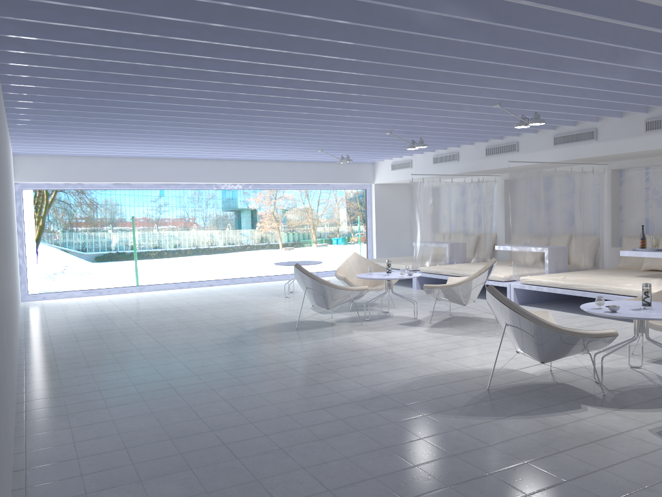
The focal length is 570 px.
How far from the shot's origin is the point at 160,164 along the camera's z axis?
34.5ft

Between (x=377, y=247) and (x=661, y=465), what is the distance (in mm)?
10040

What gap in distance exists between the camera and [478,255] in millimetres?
10495

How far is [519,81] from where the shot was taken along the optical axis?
18.3 ft

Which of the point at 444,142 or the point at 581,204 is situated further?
the point at 444,142

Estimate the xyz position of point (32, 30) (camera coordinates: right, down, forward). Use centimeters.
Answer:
(-188, -138, 361)

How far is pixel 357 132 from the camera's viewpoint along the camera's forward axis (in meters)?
8.39

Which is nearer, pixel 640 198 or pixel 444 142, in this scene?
pixel 640 198

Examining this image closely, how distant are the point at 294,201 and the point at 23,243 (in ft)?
19.8

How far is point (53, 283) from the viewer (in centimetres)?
1136

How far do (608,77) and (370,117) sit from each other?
2.65 m

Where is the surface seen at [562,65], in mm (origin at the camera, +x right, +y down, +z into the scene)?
(1968, -1556, 4868)

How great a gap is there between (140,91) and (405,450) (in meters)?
3.97

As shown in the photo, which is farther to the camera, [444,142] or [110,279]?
[110,279]

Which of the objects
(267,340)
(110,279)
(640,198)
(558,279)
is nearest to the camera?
(267,340)

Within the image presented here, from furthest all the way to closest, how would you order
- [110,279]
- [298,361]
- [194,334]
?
[110,279]
[194,334]
[298,361]

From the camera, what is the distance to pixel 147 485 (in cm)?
278

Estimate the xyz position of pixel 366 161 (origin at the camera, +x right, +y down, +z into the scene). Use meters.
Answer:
(0.77, -1.90, 12.55)

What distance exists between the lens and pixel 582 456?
9.74ft

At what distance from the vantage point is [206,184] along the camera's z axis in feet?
36.3

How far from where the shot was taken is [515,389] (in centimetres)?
412

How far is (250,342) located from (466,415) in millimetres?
2878

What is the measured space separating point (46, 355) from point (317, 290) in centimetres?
286
